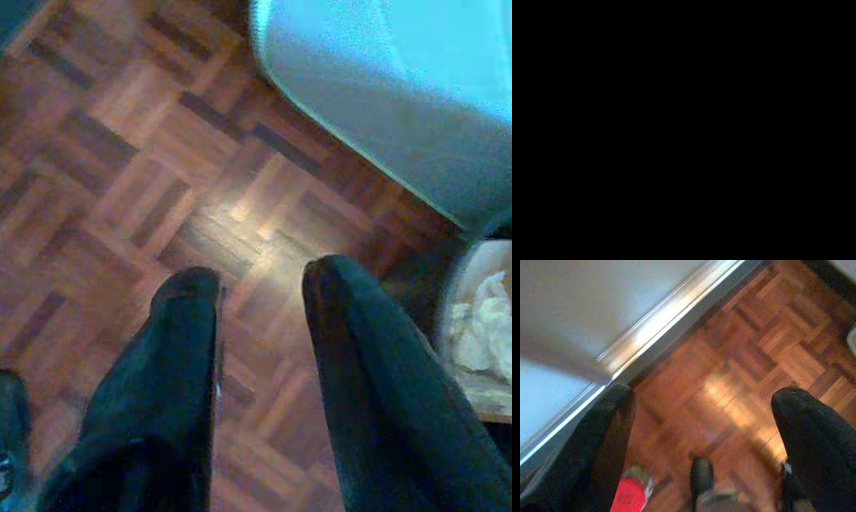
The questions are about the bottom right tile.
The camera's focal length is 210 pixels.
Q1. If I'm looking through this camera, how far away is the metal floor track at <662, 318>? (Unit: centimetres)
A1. approximately 60 centimetres

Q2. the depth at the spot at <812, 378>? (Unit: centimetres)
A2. approximately 71 centimetres

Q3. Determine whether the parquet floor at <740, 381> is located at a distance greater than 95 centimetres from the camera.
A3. no

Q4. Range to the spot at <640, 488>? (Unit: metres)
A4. approximately 0.55 metres

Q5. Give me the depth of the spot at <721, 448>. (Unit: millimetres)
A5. approximately 657 millimetres

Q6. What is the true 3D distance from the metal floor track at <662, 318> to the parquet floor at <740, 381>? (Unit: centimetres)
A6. approximately 31 centimetres

